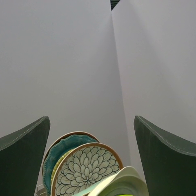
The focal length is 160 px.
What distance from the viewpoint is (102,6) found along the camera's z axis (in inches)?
28.11

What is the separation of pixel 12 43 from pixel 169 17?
1.921ft

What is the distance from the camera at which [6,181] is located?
0.258 ft

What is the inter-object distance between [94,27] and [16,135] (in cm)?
70.9

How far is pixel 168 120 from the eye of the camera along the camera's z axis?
20.01 inches

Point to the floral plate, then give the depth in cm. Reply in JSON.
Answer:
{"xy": [88, 169], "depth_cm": 42.8}

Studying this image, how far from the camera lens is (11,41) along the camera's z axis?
2.115 feet

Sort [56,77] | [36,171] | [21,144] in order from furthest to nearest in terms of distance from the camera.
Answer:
[56,77] → [36,171] → [21,144]

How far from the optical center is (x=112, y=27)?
0.74 metres

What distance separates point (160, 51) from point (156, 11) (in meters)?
0.11

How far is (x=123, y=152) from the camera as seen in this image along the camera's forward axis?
34.66 inches

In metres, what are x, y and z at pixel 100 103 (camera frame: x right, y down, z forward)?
(0.015, 0.029, 0.796)

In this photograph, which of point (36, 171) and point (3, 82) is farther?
point (3, 82)

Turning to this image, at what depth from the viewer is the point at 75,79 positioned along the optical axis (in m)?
0.74

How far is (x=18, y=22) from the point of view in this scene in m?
0.64

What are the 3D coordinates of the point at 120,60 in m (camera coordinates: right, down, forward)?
(0.105, -0.175, 0.747)

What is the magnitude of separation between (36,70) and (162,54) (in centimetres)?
50.8

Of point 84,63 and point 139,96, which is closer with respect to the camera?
point 139,96
